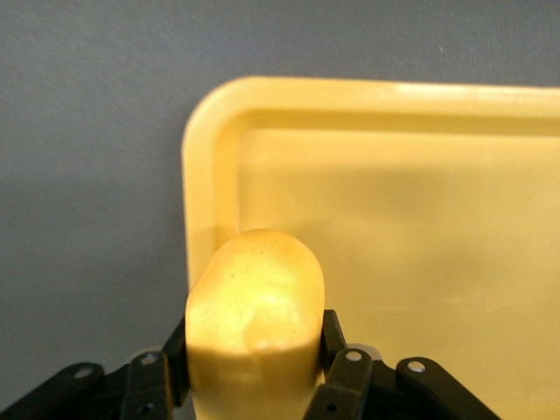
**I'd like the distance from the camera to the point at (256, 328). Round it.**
12 cm

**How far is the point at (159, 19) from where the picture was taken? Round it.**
17 cm

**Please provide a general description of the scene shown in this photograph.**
A smooth, rounded yellow object is held between the black jaws of a gripper at the bottom of the view. Behind it, a yellow tray with a raised rim and a rounded corner rests on a plain grey surface.

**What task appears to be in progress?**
The gripper appears to be moving a rounded item to or from a tray.

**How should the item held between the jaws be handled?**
With a gentle but secure grip.

